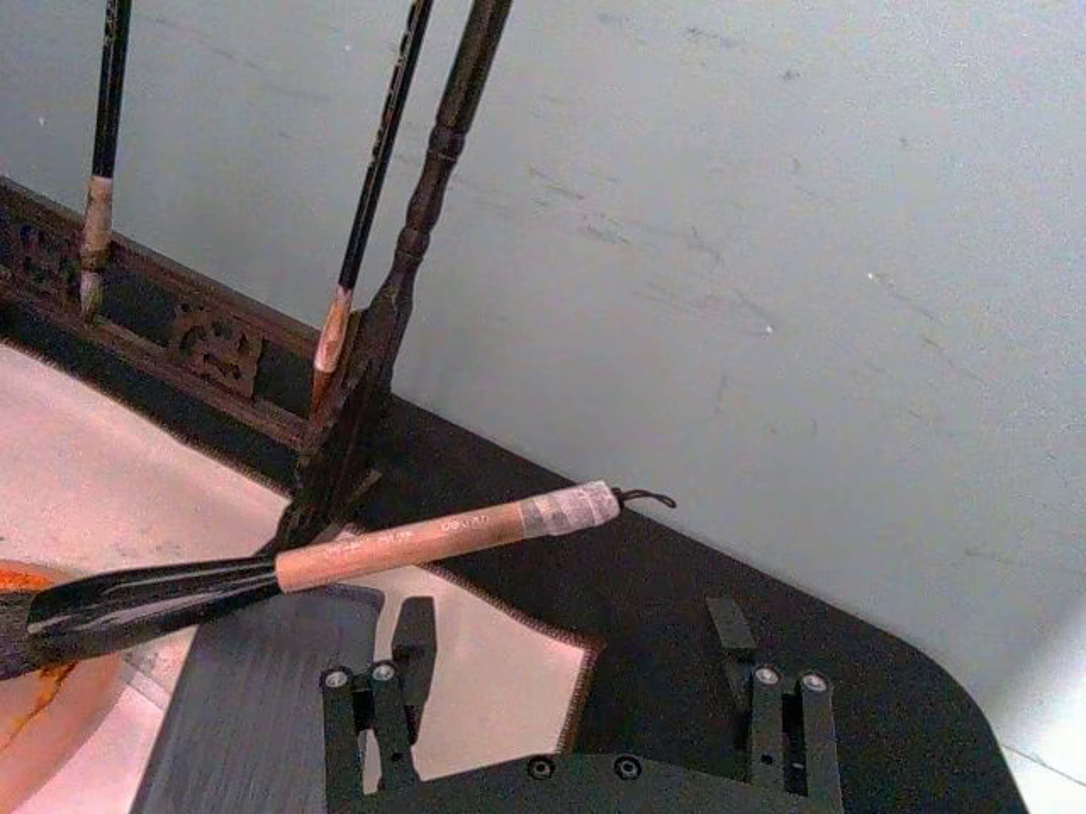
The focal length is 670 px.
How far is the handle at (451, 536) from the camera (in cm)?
21.7
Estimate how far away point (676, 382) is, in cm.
43.9
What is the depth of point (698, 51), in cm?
36.8
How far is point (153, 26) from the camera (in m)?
0.45
